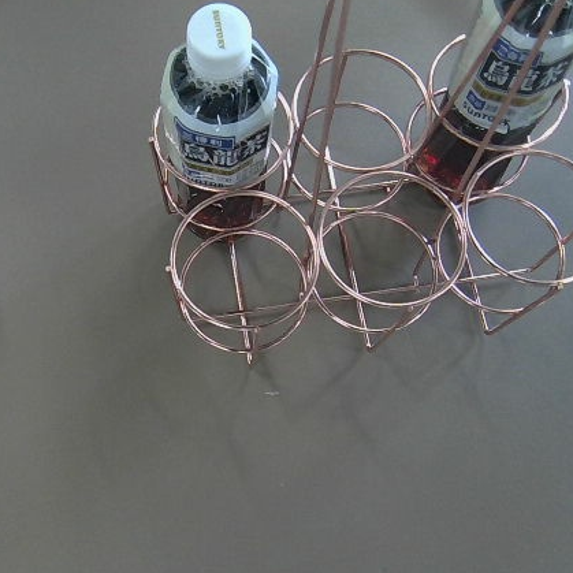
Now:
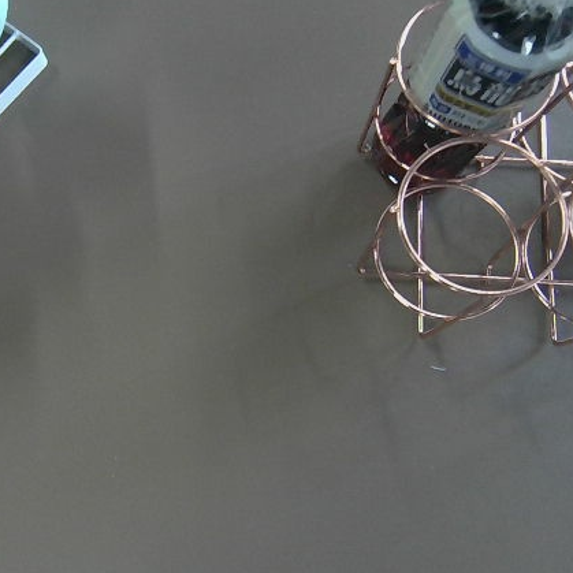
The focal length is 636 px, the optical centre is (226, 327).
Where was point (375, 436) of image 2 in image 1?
[225, 466]
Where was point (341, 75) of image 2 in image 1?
[145, 149]
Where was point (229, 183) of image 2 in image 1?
[59, 263]
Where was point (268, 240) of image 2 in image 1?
[102, 307]
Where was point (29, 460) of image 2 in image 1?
out of view
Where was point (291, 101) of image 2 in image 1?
[105, 180]
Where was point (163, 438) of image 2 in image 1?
[31, 509]
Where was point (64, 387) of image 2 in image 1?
out of view
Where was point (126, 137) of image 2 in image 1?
out of view
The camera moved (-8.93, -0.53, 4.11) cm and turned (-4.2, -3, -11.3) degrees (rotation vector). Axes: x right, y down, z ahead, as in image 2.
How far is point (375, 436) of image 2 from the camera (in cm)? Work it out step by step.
In image 1: (225, 466)
Lens distortion: small
With the camera's turn undone = (225, 466) rotated by (4.2, 3, 11.3) degrees = (236, 419)
Shift in x = 236 − 375 = -139 px
Pixels from centre = 236 − 226 = 10 px
Depth = (focal length × move right − pixels from centre × move ahead) / shift = (636 × (-8.93) − 10 × 4.11) / (-139) = (-5679.48 − 41.1) / (-139) = -5720.58 / (-139) = 41.2 cm
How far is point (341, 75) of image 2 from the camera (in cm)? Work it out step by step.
In image 1: (145, 149)
Lens distortion: small
With the camera's turn undone = (145, 149) rotated by (4.2, 3, 11.3) degrees = (219, 89)
Shift in x = 219 − 341 = -122 px
Pixels from centre = 219 − 226 = -7 px
Depth = (focal length × move right − pixels from centre × move ahead) / shift = (636 × (-8.93) − (-7) × 4.11) / (-122) = (-5679.48 − (-28.77)) / (-122) = -5650.71 / (-122) = 46.3 cm
